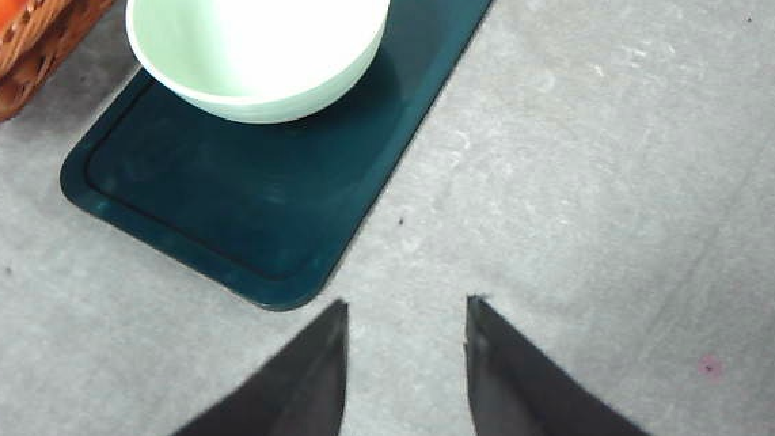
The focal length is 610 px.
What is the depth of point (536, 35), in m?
0.366
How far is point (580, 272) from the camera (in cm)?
30.2
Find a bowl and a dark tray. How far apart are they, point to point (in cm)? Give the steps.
Bowl: pixel (255, 10), depth ≈ 35.8 cm
Dark tray: pixel (259, 205), depth ≈ 32.3 cm
Gap across the image ≈ 11.2 cm
Depth gap = 35.8 - 32.3 = 3.5 cm
Distance = sqrt(gap across the image^2 + depth gap^2) = sqrt(11.2^2 + 3.5^2) = 11.7 cm
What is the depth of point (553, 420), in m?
0.079
